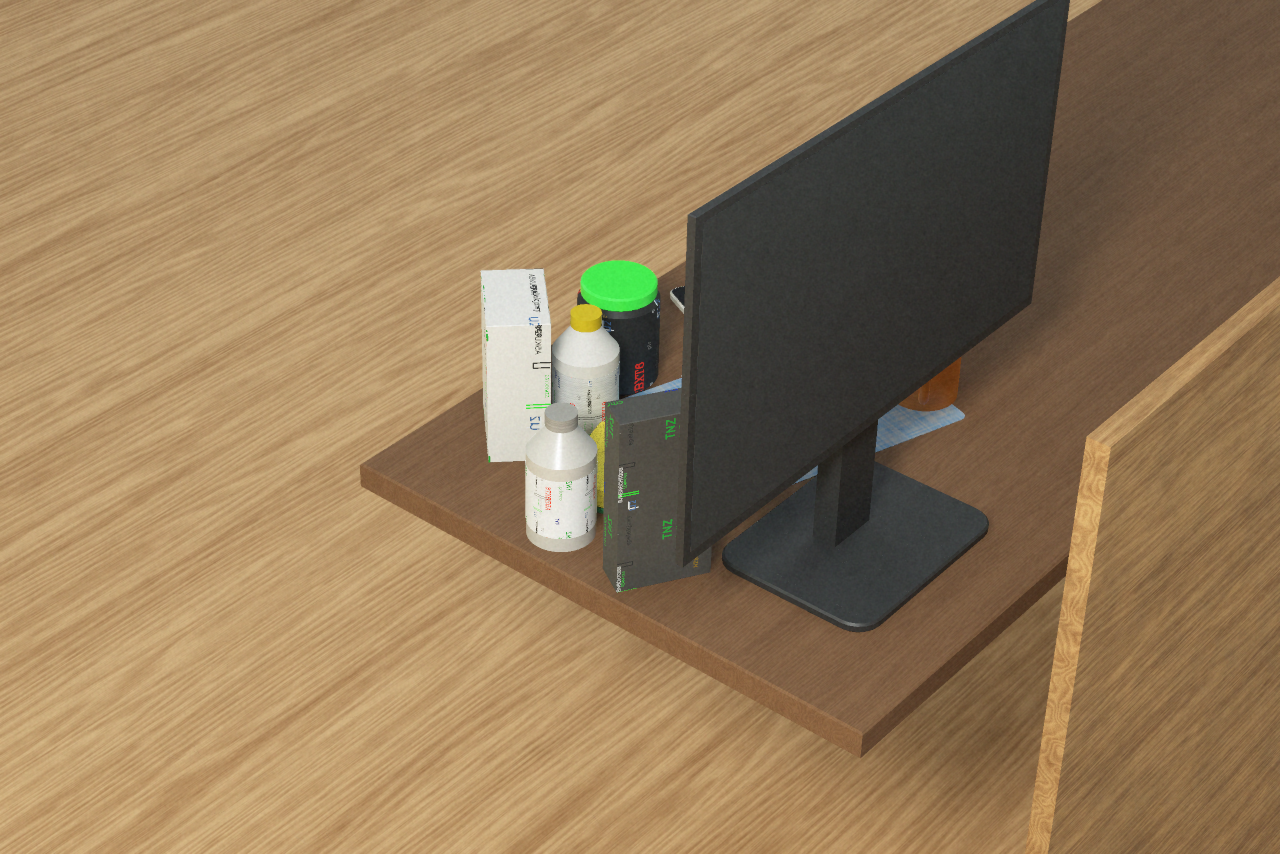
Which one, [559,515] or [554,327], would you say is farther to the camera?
[554,327]

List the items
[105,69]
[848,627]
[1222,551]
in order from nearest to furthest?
1. [1222,551]
2. [848,627]
3. [105,69]

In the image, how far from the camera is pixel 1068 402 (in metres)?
2.540

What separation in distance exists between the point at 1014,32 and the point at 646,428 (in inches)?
18.36

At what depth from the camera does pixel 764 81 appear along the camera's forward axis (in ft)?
15.333

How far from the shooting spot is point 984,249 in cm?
230.6

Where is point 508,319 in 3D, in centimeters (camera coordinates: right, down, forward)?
(-12.2, -10.0, 235.7)

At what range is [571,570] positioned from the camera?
230.2 centimetres

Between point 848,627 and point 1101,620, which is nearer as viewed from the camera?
point 1101,620

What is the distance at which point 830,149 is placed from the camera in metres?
2.016

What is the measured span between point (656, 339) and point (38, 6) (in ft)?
8.940

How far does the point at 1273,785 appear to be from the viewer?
8.126 ft

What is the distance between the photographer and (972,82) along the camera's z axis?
216.3 centimetres

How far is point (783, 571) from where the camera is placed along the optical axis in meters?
2.290

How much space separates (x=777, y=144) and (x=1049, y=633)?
1.373 meters

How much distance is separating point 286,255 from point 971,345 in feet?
6.538

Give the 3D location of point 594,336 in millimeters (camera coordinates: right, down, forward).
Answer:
(-43, -86, 2409)
